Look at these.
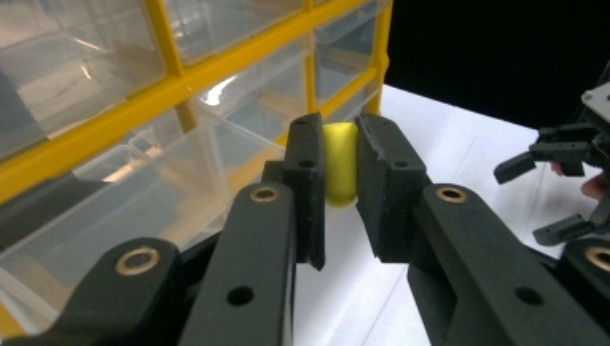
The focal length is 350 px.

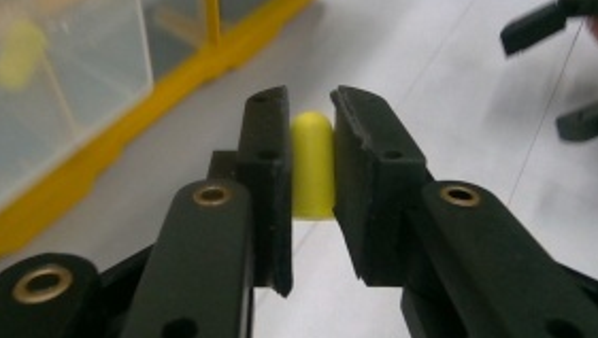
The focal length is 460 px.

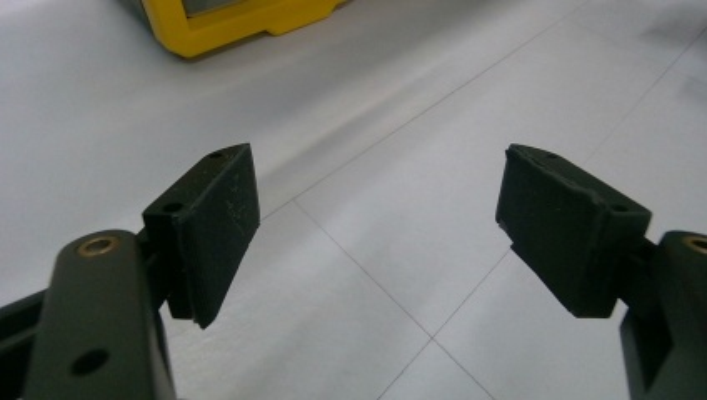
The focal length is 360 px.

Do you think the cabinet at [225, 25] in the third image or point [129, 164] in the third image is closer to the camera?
Point [129, 164] in the third image.

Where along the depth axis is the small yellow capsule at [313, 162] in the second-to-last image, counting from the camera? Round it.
4 in or so.

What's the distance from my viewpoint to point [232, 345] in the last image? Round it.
Approximately 6 in.

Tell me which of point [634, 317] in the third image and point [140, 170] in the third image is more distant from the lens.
Point [140, 170] in the third image is the more distant one.

